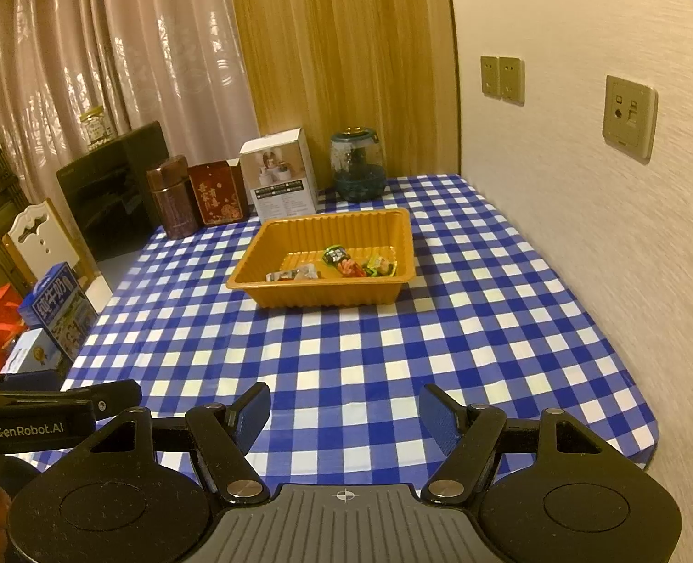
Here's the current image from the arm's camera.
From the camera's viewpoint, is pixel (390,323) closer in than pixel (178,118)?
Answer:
yes
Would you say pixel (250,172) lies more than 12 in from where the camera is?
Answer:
yes
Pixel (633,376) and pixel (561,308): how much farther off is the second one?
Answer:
approximately 4.7 in
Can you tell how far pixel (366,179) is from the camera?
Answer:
approximately 29.8 in
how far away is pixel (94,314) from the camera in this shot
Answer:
approximately 38.1 in
